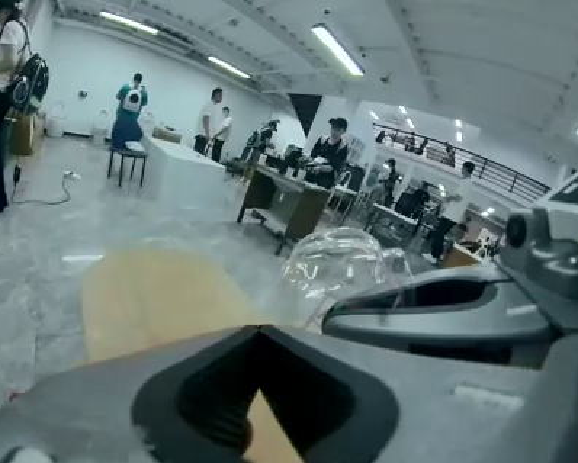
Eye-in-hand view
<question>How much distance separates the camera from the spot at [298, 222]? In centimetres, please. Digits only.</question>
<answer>207.3</answer>
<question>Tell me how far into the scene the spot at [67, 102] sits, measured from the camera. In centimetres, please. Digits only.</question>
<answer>254.1</answer>
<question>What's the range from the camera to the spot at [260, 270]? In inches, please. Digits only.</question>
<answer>69.5</answer>
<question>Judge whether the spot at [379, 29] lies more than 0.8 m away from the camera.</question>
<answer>Yep</answer>
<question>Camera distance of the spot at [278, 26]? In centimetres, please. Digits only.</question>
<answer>236.2</answer>
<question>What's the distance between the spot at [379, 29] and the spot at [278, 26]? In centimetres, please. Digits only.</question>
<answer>142.1</answer>
